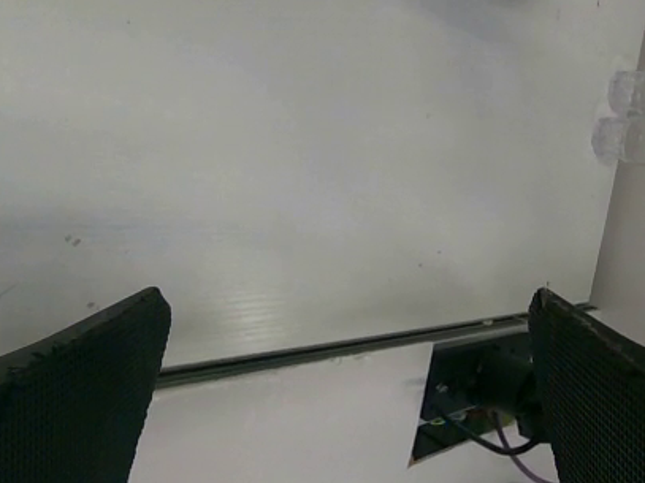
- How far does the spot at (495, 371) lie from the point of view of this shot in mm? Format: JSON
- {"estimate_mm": 634}
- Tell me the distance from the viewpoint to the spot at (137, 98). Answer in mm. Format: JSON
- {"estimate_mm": 357}
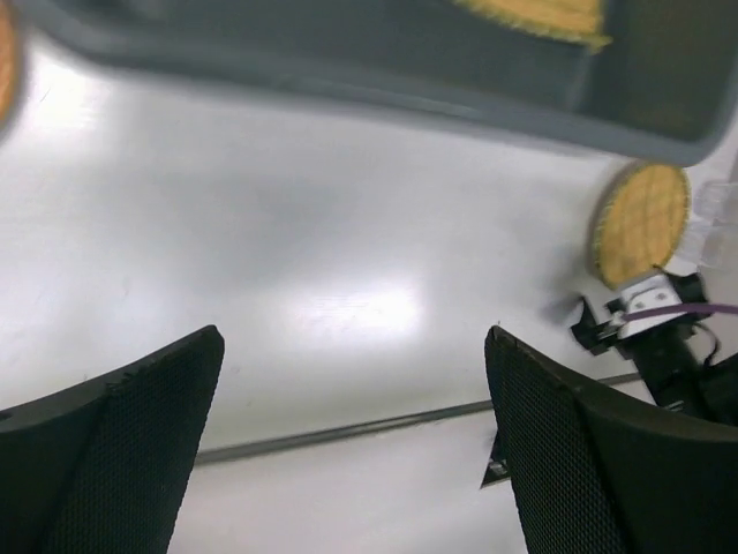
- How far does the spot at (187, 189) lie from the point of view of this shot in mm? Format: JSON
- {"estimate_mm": 346}
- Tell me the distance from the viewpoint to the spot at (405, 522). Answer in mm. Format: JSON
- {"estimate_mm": 581}
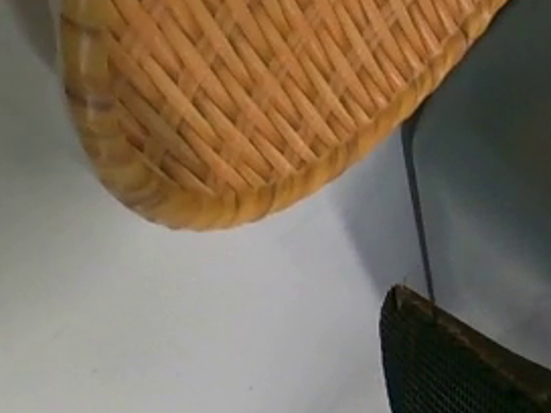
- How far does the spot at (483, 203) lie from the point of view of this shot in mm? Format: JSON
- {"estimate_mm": 303}
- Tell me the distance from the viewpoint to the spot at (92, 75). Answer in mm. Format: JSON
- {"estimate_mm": 126}
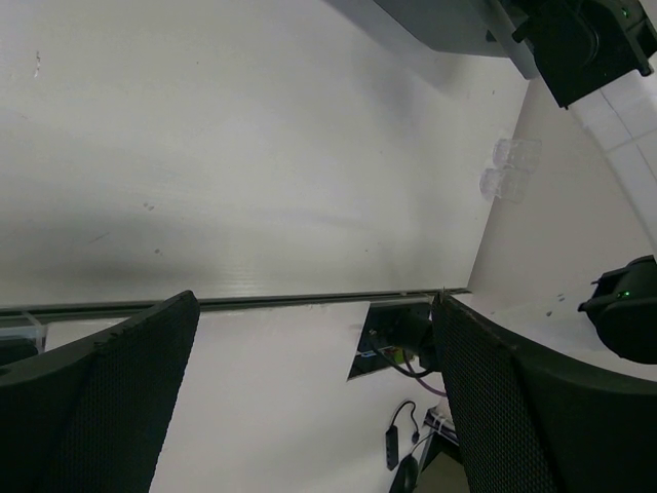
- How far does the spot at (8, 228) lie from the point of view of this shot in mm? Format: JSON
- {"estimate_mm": 265}
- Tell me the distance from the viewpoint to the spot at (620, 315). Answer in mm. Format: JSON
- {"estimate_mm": 350}
